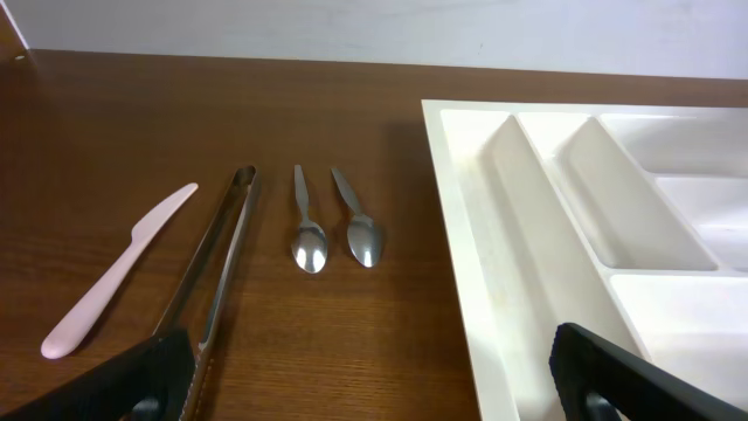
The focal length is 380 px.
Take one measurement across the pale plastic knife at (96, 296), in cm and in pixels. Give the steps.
Actual size ≈ 16.7 cm
Edge pixels: (48, 358), (185, 185)
Size in the image = √((185 − 48)² + (358 − 185)²) = 221 px
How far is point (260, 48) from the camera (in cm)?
57.3
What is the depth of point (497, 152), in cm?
39.0
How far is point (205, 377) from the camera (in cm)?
22.7
